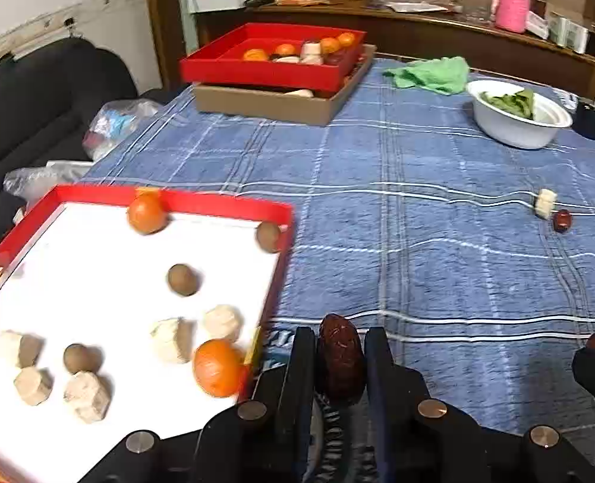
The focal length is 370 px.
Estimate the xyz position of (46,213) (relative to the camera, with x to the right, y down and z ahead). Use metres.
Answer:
(-0.263, -0.029, 0.316)

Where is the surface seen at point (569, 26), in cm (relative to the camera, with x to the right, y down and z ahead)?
(62.8, -52.3, 57.6)

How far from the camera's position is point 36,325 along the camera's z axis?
9.06 inches

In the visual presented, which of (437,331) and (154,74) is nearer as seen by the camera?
(437,331)

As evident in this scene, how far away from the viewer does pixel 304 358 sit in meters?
0.102

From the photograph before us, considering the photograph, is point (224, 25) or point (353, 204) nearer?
point (353, 204)

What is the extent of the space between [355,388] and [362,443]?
97 mm

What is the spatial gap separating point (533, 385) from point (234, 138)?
408mm

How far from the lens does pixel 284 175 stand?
0.369 metres

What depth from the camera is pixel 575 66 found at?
2.062 ft

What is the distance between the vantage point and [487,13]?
27.23 inches

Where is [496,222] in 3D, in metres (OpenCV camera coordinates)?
(0.181, -0.018, 0.298)

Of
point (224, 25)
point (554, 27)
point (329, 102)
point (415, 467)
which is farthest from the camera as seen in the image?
point (224, 25)

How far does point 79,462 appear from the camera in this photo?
15.9 centimetres

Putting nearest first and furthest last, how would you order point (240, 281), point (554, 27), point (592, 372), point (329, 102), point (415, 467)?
point (415, 467) → point (592, 372) → point (240, 281) → point (329, 102) → point (554, 27)

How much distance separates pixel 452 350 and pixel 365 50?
0.580 m

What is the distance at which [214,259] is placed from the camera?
0.925ft

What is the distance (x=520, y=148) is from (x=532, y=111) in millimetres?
65

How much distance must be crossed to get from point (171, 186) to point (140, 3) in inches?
58.40

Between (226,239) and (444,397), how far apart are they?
204 millimetres

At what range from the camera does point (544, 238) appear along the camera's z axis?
0.280 metres

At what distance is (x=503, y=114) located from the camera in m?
0.369

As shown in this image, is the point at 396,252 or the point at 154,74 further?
the point at 154,74
